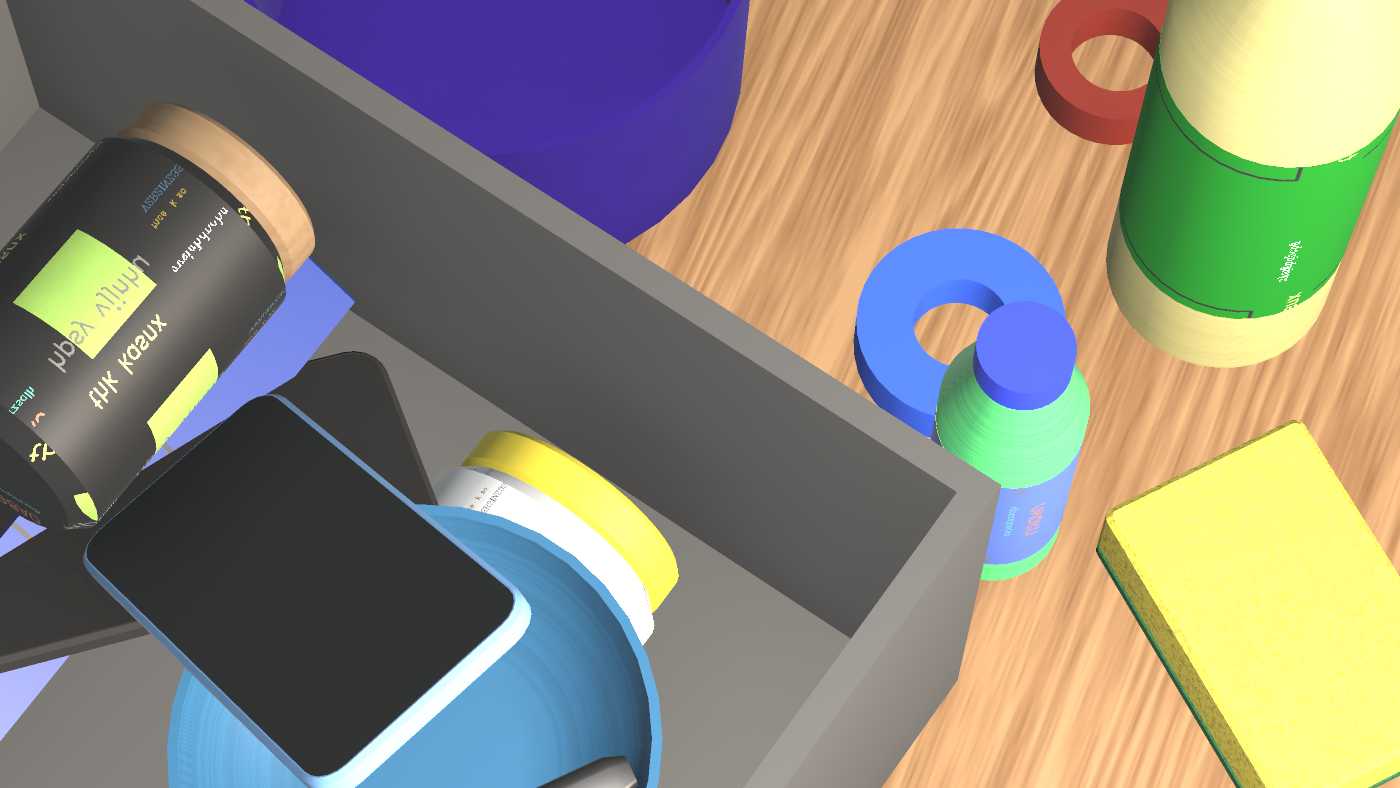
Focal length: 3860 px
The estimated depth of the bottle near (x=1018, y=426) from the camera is 1.160 metres.
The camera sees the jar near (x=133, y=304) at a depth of 1.107 metres.
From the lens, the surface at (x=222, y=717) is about 1.130 metres away.
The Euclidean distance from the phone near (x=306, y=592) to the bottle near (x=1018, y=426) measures 0.224 metres.
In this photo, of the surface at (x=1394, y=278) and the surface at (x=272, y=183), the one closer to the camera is the surface at (x=272, y=183).
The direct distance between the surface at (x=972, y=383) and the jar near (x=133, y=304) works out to 0.252 metres.
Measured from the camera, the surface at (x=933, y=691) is 1.213 metres away.
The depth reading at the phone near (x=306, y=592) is 1.088 metres.
